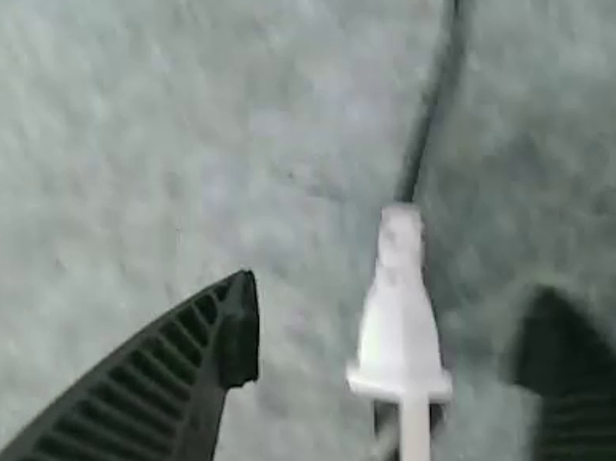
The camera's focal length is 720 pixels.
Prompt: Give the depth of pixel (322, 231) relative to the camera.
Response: The camera is separated from pixel (322, 231) by 176 millimetres.

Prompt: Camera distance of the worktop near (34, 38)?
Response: From the look of it, the worktop near (34, 38) is 231 millimetres from the camera.

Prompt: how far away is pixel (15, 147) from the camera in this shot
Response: Pixel (15, 147) has a depth from the camera of 231 millimetres.

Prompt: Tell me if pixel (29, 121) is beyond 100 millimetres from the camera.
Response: Yes.

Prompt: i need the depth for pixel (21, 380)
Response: The depth of pixel (21, 380) is 225 millimetres.

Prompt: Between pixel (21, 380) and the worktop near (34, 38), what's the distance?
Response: The worktop near (34, 38) lies at a distance from pixel (21, 380) of about 108 millimetres.

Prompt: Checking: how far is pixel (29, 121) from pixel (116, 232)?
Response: A straight line from pixel (29, 121) to pixel (116, 232) would be 54 millimetres long.

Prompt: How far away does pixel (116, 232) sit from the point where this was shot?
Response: The z-distance from the camera to pixel (116, 232) is 208 millimetres.

